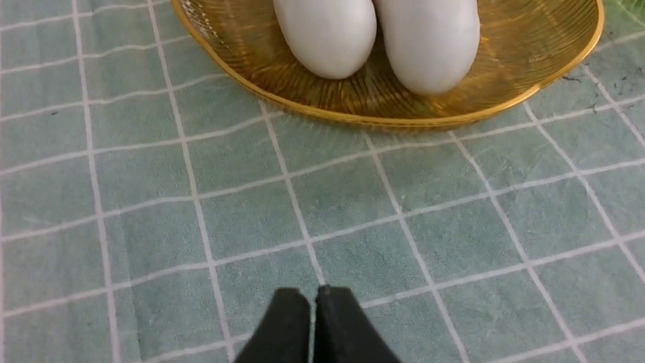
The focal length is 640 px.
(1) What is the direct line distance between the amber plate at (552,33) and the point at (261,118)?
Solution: The real-world distance between the amber plate at (552,33) and the point at (261,118) is approximately 0.18 meters.
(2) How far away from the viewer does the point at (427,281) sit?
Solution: The camera is separated from the point at (427,281) by 0.29 meters.
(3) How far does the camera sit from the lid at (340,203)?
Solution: This photo doesn't show any lid.
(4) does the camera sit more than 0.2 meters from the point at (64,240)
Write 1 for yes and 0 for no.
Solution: 1
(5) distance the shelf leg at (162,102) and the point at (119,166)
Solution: This image doesn't seem to have a shelf leg in it.
